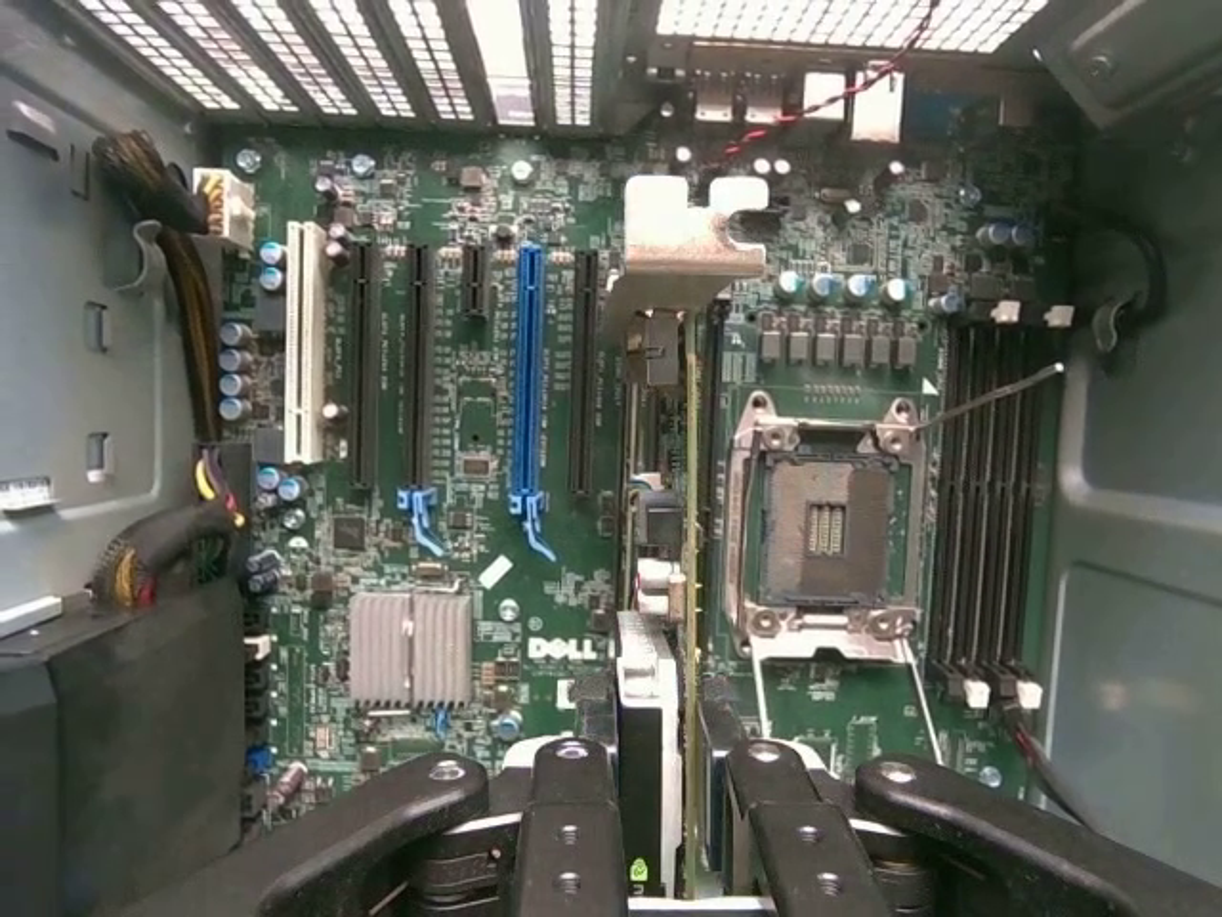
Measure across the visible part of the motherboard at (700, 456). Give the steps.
Physical size ≈ 30.5 cm
Edge pixels: (256, 472), (1052, 445)
Size in the image = √((1052 - 256)² + (472 - 445)²) = 796 px
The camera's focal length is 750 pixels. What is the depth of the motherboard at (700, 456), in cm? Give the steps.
Distance from the camera = focal length × physical size / size in the image = 750 × 30.5 / 796 = 28.7 cm
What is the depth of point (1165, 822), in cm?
23.7
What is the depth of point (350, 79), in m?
0.234
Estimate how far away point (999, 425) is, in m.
0.288
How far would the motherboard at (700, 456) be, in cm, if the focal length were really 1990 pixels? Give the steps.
Distance from the camera = focal length × physical size / size in the image = 1990 × 30.5 / 796 = 76.2 cm
